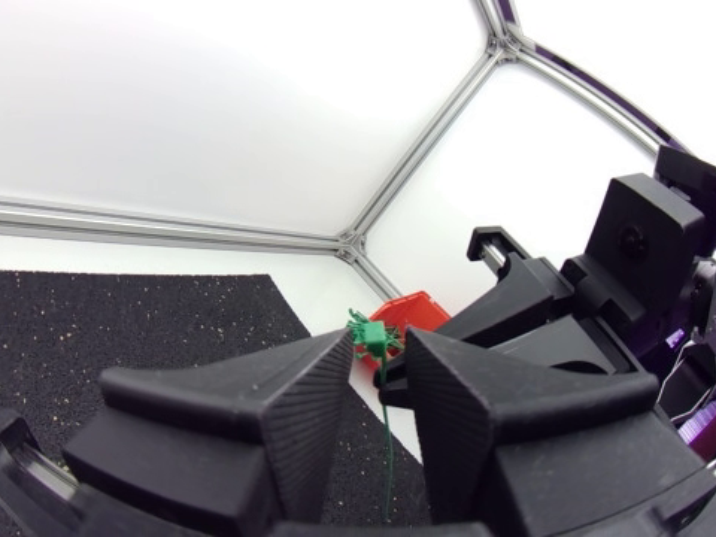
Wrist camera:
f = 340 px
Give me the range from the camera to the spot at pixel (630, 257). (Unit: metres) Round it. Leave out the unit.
0.11

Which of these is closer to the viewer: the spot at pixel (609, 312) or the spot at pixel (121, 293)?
spot at pixel (609, 312)

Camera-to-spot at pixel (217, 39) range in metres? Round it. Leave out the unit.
0.37

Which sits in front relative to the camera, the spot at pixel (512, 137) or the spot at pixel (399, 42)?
spot at pixel (399, 42)

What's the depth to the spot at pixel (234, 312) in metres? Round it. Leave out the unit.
0.51

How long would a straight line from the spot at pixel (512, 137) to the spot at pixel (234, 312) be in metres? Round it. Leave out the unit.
0.74

